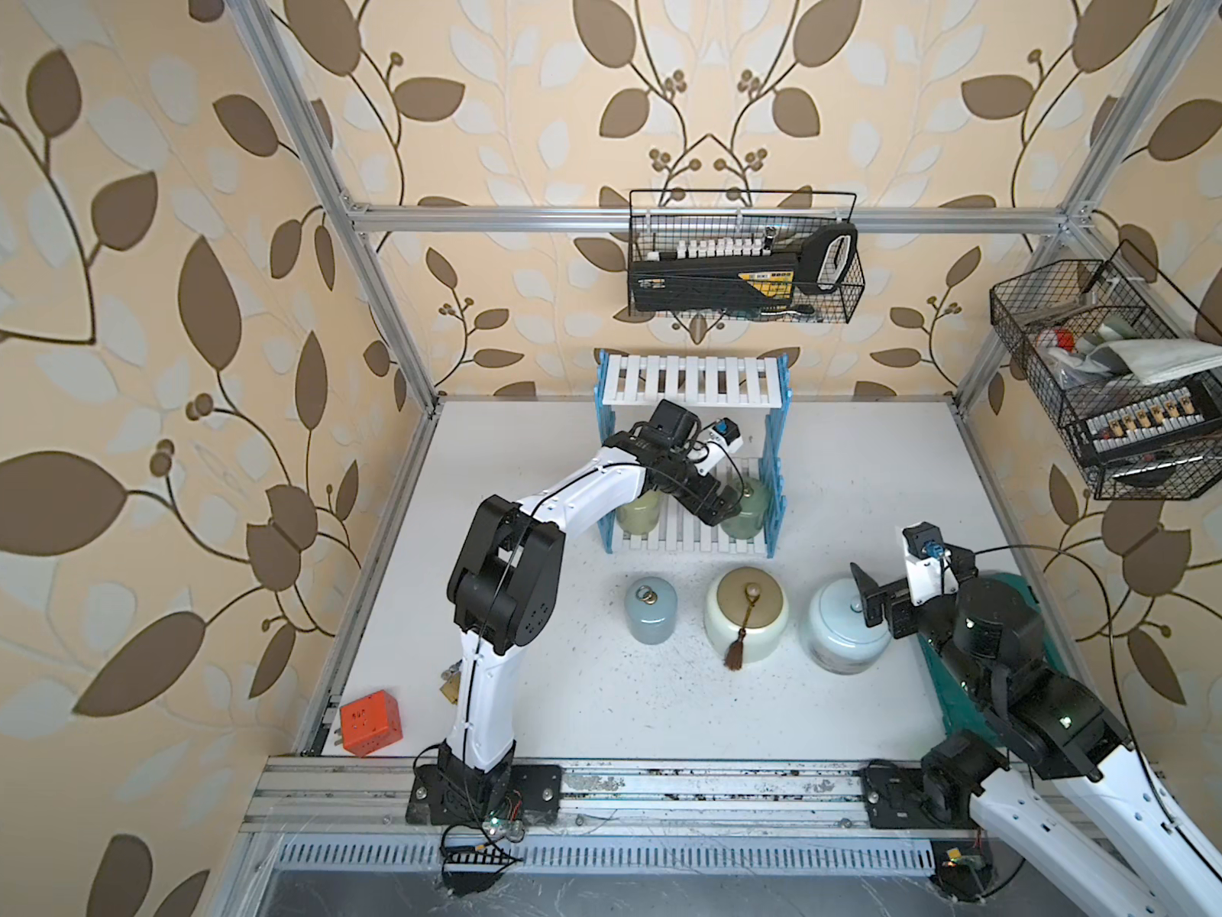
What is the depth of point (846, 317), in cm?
91.5
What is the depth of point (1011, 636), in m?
0.498
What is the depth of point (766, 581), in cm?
84.8
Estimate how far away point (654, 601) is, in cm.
84.2
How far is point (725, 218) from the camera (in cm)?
91.9
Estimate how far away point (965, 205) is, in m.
0.924
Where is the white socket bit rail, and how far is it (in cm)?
(686, 250), 84.5 cm
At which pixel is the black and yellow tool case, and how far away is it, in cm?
(824, 265), 88.4 cm
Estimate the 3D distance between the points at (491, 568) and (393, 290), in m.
0.734
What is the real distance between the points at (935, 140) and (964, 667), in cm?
75.4
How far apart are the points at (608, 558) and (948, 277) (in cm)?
80.3
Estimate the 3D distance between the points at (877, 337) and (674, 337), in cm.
41.0
